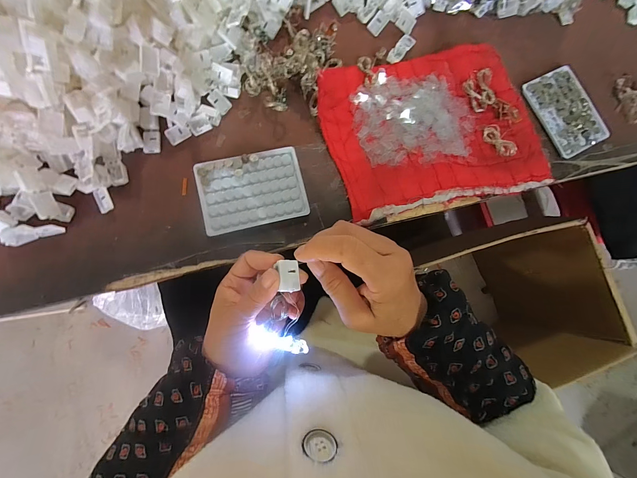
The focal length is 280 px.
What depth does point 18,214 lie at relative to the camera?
1.040ft

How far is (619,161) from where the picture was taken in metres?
0.435

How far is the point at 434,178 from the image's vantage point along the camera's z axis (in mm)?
385

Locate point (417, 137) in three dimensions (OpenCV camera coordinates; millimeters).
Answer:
(138, -141, 385)

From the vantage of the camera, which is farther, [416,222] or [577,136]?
[416,222]

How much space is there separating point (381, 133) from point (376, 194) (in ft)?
0.284

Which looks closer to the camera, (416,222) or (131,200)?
(131,200)

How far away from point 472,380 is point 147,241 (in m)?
0.382

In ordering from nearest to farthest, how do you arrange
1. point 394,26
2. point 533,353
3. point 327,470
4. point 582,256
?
1. point 327,470
2. point 394,26
3. point 582,256
4. point 533,353

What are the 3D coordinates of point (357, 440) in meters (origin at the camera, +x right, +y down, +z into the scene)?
(0.028, 0.141, 0.193)

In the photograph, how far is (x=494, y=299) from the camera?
989mm

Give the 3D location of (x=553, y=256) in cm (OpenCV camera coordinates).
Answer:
(65.2, 4.8, 76.5)

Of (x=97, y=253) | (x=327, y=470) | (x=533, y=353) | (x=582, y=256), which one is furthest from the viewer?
(x=533, y=353)

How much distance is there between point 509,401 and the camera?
26.4cm

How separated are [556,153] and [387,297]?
0.417 m

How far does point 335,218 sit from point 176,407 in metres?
0.258

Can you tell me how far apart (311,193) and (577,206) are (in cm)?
78.0

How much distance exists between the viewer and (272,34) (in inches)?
15.18

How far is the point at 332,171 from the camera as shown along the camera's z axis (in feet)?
1.227

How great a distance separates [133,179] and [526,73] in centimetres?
59.3

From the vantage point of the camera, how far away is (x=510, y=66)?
435 millimetres

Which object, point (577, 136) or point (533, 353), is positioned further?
point (533, 353)

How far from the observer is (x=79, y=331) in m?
0.929
